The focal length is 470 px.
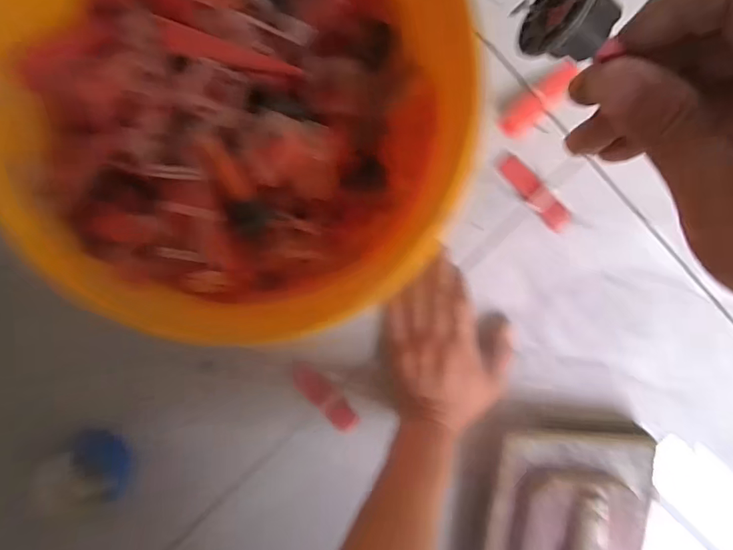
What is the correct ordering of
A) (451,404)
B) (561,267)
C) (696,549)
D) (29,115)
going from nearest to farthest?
(29,115) → (451,404) → (561,267) → (696,549)

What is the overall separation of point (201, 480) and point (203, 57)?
44.0cm

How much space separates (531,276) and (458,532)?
10.59 inches

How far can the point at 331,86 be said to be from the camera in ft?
0.966

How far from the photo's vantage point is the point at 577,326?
491 mm

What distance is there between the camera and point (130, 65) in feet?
0.877

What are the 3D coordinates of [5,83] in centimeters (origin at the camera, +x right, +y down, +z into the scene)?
(-17.9, -9.5, 23.5)

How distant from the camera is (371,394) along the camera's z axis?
1.571ft

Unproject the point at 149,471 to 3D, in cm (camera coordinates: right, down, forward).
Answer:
(-23.5, 21.4, 51.4)

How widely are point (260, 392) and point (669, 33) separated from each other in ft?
1.491

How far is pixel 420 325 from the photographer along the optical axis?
44.5 cm

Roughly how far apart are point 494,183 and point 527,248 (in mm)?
75

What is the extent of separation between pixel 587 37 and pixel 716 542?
2201 mm

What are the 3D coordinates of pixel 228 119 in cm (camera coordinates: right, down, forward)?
(-8.5, -9.5, 29.2)

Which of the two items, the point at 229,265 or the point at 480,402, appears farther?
the point at 480,402

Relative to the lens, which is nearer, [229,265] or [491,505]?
[229,265]

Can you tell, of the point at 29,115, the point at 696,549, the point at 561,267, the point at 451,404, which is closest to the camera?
the point at 29,115

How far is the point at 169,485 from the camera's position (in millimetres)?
522

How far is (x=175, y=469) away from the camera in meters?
0.523

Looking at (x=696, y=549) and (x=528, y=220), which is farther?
(x=696, y=549)

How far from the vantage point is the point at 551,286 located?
1.588 feet

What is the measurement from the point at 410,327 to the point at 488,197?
0.472 ft

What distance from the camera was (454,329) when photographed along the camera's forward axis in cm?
43.5
